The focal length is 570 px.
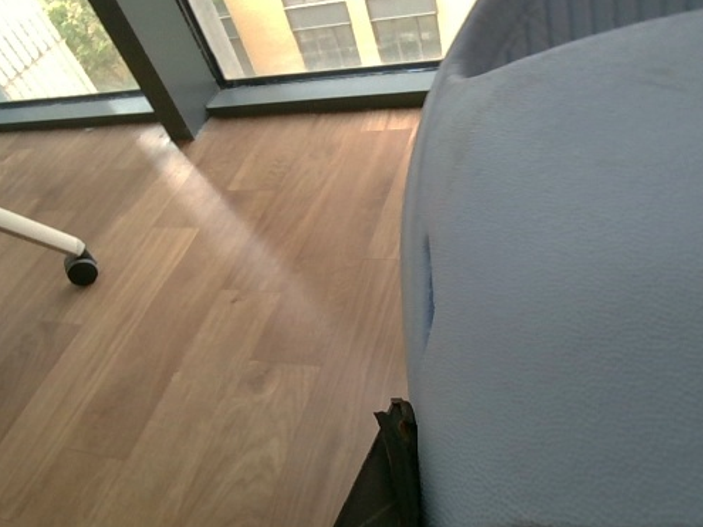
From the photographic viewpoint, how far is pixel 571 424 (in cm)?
5.9

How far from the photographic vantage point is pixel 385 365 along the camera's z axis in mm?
708

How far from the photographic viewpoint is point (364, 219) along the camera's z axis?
922 mm

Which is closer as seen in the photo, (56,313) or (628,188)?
(628,188)

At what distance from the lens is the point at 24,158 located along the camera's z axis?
149.8 cm

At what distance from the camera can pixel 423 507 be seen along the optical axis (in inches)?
2.65

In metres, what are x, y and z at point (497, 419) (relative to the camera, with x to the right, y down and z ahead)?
(0.017, 0.018, 0.064)

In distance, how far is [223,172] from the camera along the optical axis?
1.159m

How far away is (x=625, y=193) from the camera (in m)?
0.067

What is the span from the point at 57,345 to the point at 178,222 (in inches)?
11.90

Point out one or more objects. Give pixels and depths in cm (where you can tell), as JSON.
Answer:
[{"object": "glazed window wall", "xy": [345, 6]}, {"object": "black castor", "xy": [81, 270], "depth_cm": 101.0}, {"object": "wood-plank floor", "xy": [132, 374], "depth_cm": 83.9}]

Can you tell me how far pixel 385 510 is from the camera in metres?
0.066

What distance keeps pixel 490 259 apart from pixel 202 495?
686 mm

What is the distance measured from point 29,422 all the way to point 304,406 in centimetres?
44.0

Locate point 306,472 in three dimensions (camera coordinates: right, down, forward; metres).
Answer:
(-0.052, 0.242, 0.644)

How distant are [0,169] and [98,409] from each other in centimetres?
97.4

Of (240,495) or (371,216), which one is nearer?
(240,495)

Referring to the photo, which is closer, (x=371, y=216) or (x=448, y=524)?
(x=448, y=524)
